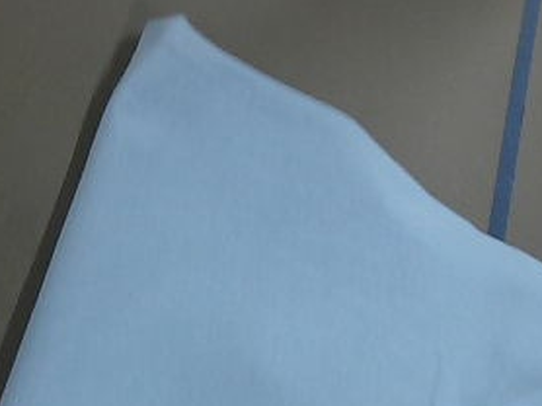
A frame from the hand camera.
[INFO] point (289, 120) depth value: 0.330m
[INFO] point (394, 100) vs point (100, 192) nearer: Point (100, 192)
[INFO] how much farther point (529, 379) is than point (32, 38): 0.086m
[INFO] point (455, 338) z-depth: 0.349m
